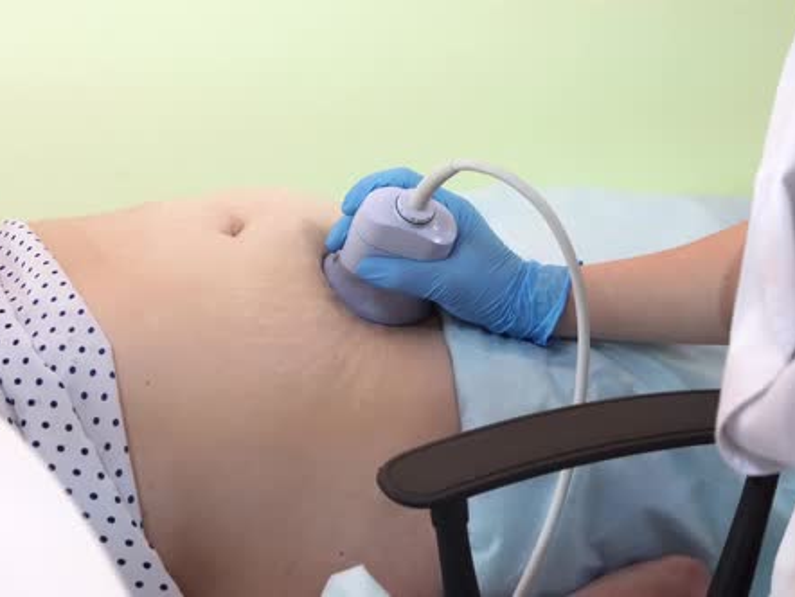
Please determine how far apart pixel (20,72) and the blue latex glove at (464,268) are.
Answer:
approximately 61.4 centimetres
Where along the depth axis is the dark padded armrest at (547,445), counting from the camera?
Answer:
approximately 97.9 centimetres
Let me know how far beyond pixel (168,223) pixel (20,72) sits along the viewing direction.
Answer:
approximately 34.1 centimetres
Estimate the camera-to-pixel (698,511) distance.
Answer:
approximately 116.8 centimetres
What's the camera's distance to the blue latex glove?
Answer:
approximately 120.0 centimetres
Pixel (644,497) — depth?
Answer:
approximately 116.4 centimetres
